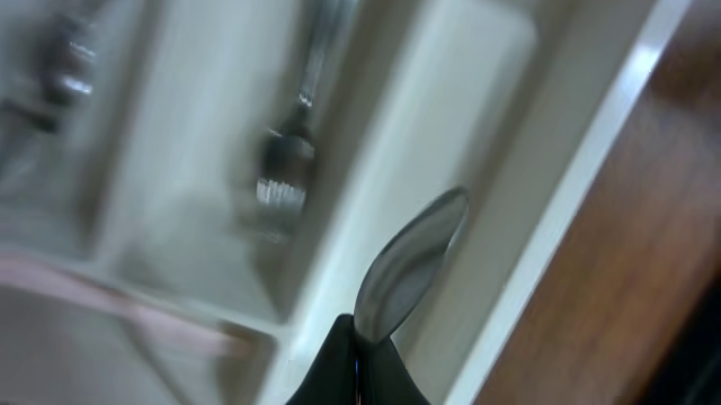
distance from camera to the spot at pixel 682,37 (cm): 22.1
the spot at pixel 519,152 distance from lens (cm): 22.3
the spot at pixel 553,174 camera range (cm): 19.3
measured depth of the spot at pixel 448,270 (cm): 24.3
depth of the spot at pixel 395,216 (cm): 22.9
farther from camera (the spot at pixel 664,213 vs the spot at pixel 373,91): spot at pixel 664,213
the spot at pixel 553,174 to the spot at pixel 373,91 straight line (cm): 10.9
